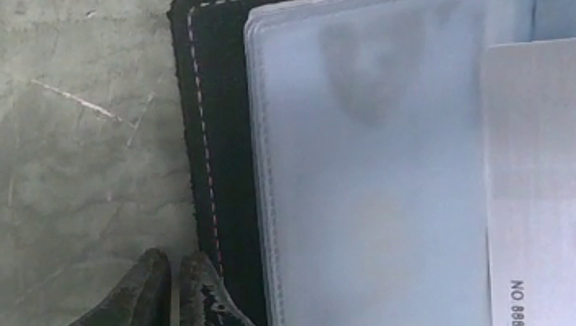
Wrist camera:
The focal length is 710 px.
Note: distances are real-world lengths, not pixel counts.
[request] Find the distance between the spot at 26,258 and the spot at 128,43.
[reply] 0.049 meters.
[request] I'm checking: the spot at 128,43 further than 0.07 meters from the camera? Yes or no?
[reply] Yes.
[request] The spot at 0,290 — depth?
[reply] 0.140 meters.
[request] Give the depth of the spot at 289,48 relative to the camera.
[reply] 0.135 meters.
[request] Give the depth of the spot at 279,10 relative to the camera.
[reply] 0.134 meters.
